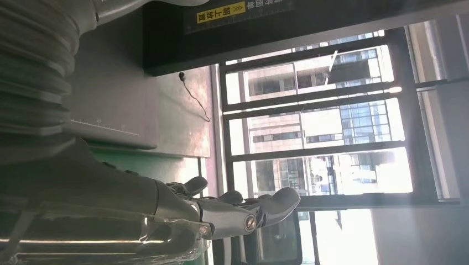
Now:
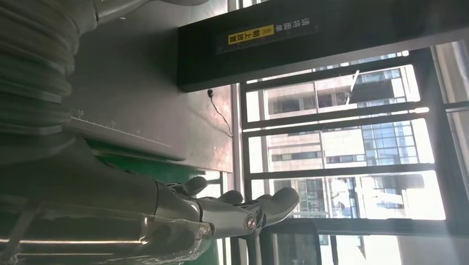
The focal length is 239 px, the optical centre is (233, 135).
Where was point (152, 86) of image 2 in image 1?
[113, 70]
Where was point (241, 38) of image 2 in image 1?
[211, 17]
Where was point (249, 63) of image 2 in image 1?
[220, 43]
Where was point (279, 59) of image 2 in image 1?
[251, 40]
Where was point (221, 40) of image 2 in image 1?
[189, 18]
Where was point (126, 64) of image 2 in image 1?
[80, 46]
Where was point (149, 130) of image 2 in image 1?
[112, 118]
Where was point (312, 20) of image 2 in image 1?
out of view
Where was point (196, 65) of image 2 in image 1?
[163, 46]
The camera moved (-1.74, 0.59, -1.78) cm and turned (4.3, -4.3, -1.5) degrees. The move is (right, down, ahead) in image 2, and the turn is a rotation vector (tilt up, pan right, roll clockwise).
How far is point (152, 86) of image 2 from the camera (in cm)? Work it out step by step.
Same point in image 1: (113, 70)
Lens distortion: small
Corrected for the turn = (113, 70) rotated by (-4.3, 4.3, 1.5) degrees = (138, 88)
Parallax in x = 138 - 152 = -14 px
Pixels from centre = 138 - 233 = -95 px
Depth = (focal length · move right - pixels from centre · move ahead) / parallax = (239 · (-1.74) - (-95) · (-1.78)) / (-14) = (-415.86 - 169.1) / (-14) = -584.96 / (-14) = 41.8 cm
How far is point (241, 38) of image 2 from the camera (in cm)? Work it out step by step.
Same point in image 1: (211, 17)
Lens distortion: small
Corrected for the turn = (211, 17) rotated by (-4.3, 4.3, 1.5) degrees = (232, 39)
Parallax in x = 232 - 241 = -9 px, too small to triangulate
Estimated depth ≈ 46.8 cm
